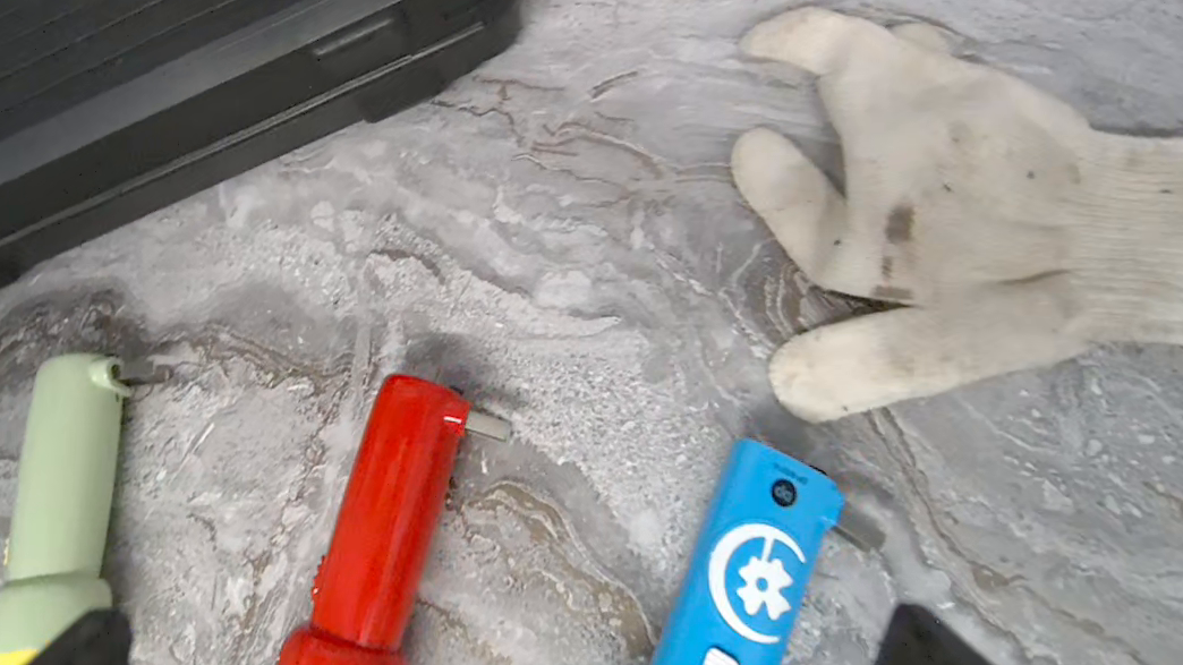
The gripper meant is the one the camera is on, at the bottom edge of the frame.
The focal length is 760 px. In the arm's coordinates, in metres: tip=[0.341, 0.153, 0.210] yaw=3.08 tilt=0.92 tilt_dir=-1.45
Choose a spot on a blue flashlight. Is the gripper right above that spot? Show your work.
Blue flashlight: pixel (723, 639)
Going straight down, the gripper lands at: (643, 617)
Gap right in the picture ≈ 0.027 m
Gap up in the picture ≈ -0.005 m
Picture right, in the arm's axes = (cos(yaw), sin(yaw)) = (cos(3.08), sin(3.08)) = (-0.998, 0.062)
Picture up, in the arm's axes = (-sin(yaw), cos(yaw)) = (-0.062, -0.998)
Move = gap right * picture right + gap up * picture up = 0.027 * (-0.998, 0.062) + (-0.005) * (-0.062, -0.998) = (-0.027, 0.007) m
Target = tip + move = (0.341, 0.153) + (-0.027, 0.007) = (0.314, 0.160) m
Distance to move = sqrt((-0.027)^2 + 0.007^2) = 0.028 m
Lined up (within 0.02 m)? 0.028 >= 0.02, so no
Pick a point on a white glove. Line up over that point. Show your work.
White glove: pixel (975, 214)
Going straight down, the gripper lands at: (643, 617)
Gap right in the picture ≈ 0.128 m
Gap up in the picture ≈ 0.123 m
Picture right, in the arm's axes = (cos(yaw), sin(yaw)) = (cos(3.08), sin(3.08)) = (-0.998, 0.062)
Picture up, in the arm's axes = (-sin(yaw), cos(yaw)) = (-0.062, -0.998)
Move = gap right * picture right + gap up * picture up = 0.128 * (-0.998, 0.062) + 0.123 * (-0.062, -0.998) = (-0.135, -0.115) m
Target = tip + move = (0.341, 0.153) + (-0.135, -0.115) = (0.206, 0.038) m
Distance to move = sqrt((-0.135)^2 + (-0.115)^2) = 0.177 m
Lined up to begin with (within 0.02 m)? 0.177 >= 0.02, so no
